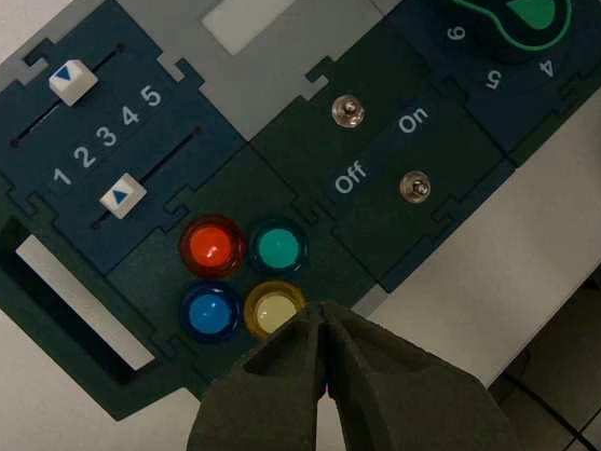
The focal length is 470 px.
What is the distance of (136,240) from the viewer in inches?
9.22

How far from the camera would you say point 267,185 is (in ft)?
0.795

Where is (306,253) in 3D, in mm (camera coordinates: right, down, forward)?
(3, 14, 243)

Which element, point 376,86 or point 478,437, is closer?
point 478,437

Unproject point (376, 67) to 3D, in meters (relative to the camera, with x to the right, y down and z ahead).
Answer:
(0.040, -0.083, 0.249)

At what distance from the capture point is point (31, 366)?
31.4 centimetres

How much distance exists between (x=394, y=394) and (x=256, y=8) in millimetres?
219

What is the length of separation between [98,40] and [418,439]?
23.7 centimetres

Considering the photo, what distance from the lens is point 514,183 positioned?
1.123ft

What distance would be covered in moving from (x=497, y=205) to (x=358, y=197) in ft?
0.477

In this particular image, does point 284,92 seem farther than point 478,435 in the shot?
Yes

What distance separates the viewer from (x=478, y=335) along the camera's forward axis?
34.0cm

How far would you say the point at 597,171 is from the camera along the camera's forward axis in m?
0.351

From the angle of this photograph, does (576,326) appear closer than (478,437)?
No

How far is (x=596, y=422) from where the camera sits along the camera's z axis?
41.9 cm

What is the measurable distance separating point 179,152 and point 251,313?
9.0 centimetres

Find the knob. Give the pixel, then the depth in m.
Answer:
[518,13], 0.237 m

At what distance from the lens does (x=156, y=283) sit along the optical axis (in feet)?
0.771
